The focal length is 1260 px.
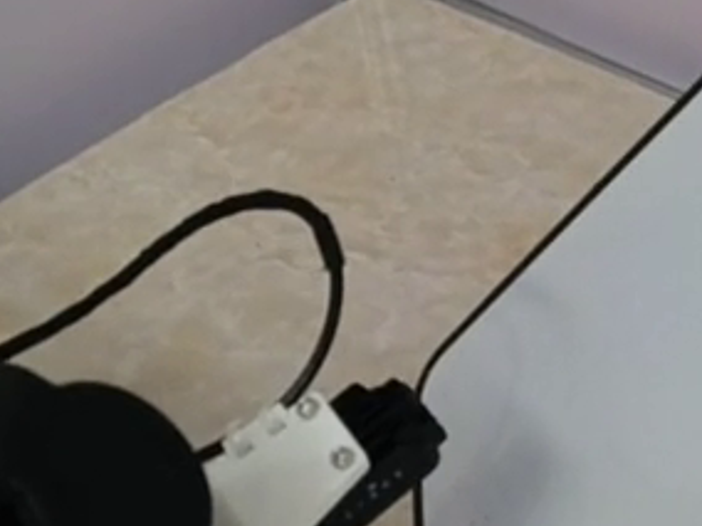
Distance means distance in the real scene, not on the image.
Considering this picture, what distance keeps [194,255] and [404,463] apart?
35.7cm

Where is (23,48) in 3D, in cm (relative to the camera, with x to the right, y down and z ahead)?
(-21.8, -14.3, 82.8)

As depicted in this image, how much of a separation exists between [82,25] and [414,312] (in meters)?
0.344

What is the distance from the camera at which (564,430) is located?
464 mm

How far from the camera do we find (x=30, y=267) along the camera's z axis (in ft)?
2.449

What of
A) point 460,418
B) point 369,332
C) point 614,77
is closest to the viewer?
point 460,418

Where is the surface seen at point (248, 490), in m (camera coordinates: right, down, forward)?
(-0.032, 0.071, 0.390)

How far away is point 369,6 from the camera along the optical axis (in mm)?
916

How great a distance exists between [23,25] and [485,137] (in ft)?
1.027

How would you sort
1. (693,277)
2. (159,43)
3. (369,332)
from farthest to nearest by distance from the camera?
(159,43) > (369,332) > (693,277)

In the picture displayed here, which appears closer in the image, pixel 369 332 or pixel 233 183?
pixel 369 332

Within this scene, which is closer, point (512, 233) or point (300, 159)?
point (512, 233)

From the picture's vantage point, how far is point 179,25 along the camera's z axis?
2.977ft

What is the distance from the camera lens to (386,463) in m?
0.391

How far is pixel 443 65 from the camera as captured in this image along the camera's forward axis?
84.0 centimetres

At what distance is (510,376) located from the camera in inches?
20.44

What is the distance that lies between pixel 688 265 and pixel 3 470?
25.9 cm

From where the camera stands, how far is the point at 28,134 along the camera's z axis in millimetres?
858

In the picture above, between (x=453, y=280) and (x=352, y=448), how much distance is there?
296 millimetres

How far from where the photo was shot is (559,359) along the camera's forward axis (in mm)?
491

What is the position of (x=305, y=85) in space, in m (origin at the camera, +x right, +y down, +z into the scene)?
(-0.031, -0.120, 0.849)

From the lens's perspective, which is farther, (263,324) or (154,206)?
(154,206)

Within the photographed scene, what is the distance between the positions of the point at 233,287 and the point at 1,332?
0.444 ft
